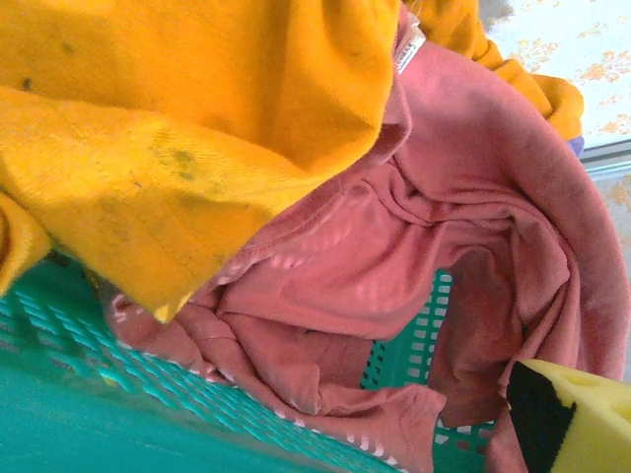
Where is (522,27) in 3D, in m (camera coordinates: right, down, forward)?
(0.201, -0.200, 0.366)

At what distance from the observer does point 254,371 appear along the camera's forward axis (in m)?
0.171

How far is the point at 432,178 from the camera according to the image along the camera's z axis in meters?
0.225

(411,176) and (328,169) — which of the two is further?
(411,176)

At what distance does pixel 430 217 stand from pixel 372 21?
15.8 cm

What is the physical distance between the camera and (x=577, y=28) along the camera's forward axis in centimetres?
36.4

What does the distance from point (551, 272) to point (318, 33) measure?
193 millimetres

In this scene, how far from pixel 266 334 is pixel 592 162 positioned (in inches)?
24.54

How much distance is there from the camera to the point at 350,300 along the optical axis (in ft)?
0.683

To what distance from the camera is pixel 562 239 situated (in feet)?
0.715

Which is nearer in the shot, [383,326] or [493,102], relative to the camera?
[493,102]

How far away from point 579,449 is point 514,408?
0.022 metres

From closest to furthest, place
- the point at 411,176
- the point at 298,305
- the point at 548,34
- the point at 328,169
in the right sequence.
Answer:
the point at 328,169 → the point at 298,305 → the point at 411,176 → the point at 548,34

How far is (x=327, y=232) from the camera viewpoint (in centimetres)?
19.5

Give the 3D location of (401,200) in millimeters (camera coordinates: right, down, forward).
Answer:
(53, -21, 225)

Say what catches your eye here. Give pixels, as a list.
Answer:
- mustard t-shirt (177, 118)

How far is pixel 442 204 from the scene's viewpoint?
0.235 m

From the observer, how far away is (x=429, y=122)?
19.4 cm
